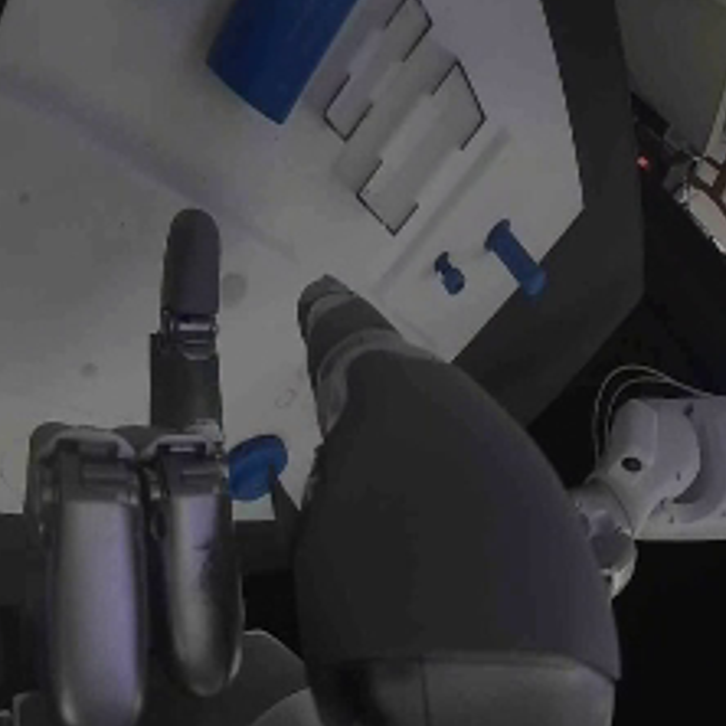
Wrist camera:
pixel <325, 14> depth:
0.12 m.
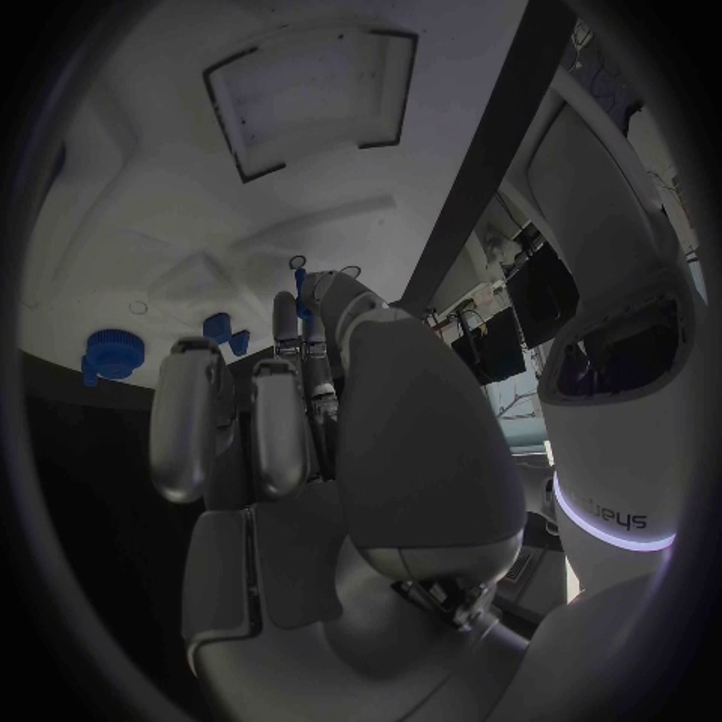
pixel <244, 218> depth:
0.09 m.
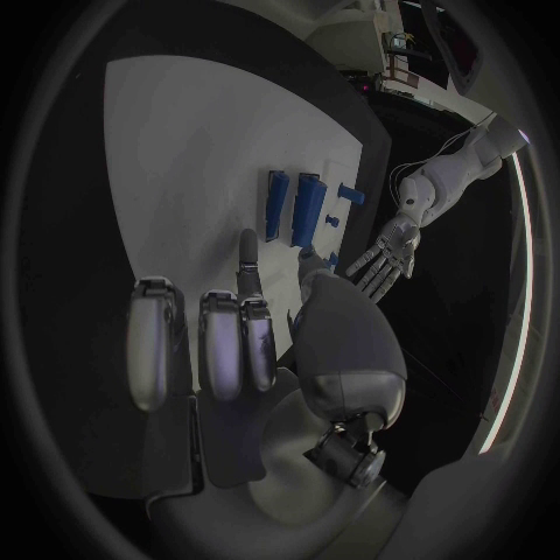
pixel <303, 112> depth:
0.13 m.
